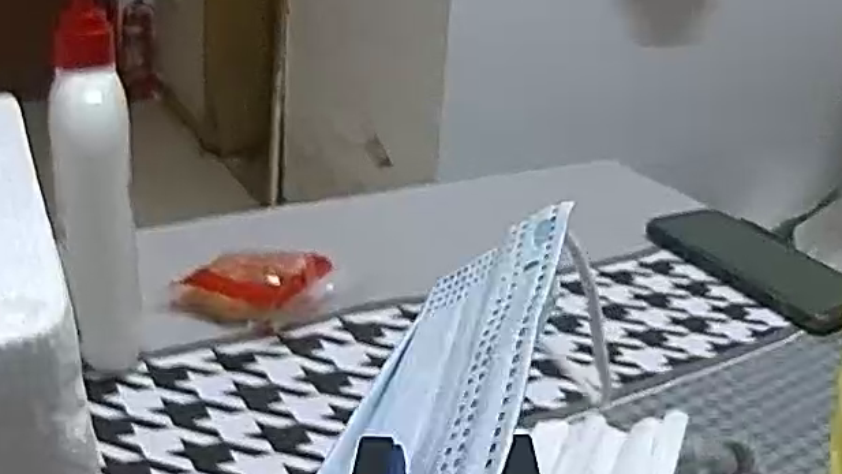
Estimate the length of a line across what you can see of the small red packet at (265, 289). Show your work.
Physical span ≈ 9.0 cm
Endpoints: (170, 293), (327, 287)
Span in the image = √((327 − 170)² + (293 − 287)²) = 157 px
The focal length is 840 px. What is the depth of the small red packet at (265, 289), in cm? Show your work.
Depth = focal length × physical span ÷ span in the image = 840 × 9.0 ÷ 157 = 48.2 cm
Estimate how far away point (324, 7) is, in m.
1.932
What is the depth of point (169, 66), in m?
3.375
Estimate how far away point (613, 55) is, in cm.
166.1
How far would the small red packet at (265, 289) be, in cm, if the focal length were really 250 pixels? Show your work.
Depth = focal length × physical span ÷ span in the image = 250 × 9.0 ÷ 157 = 14.3 cm
